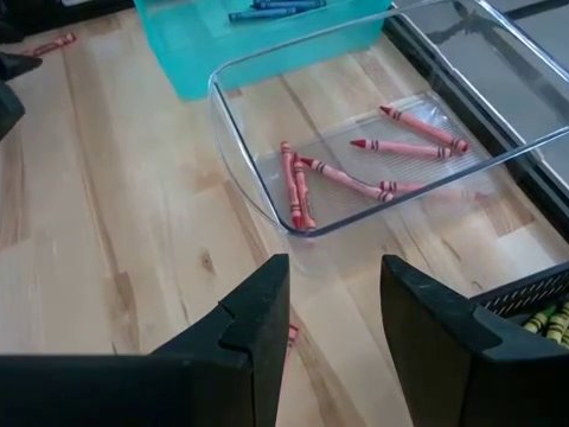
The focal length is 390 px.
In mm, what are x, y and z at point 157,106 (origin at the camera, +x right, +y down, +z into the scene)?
(-131, -111, 403)

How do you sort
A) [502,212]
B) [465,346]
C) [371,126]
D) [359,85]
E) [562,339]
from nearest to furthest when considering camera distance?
1. [465,346]
2. [562,339]
3. [502,212]
4. [371,126]
5. [359,85]

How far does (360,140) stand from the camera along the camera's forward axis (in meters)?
0.359

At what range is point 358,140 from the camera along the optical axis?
1.196 ft

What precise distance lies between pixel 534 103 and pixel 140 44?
0.434 meters

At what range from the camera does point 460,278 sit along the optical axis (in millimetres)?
296

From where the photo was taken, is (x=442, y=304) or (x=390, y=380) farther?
(x=390, y=380)

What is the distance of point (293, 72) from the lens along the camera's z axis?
417 mm

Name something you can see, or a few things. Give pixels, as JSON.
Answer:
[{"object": "clear bin", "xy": [523, 59]}]

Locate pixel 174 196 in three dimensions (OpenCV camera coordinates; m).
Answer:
(-0.097, -0.015, 0.348)

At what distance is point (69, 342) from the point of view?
29.2 centimetres

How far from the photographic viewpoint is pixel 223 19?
0.467 m

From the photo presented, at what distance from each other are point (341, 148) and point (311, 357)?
188 millimetres

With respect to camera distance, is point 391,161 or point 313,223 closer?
point 313,223

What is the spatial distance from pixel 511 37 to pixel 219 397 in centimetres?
35.5

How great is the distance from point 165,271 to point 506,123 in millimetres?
330

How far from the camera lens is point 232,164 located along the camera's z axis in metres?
0.362

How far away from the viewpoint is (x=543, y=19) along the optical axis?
5.741 ft
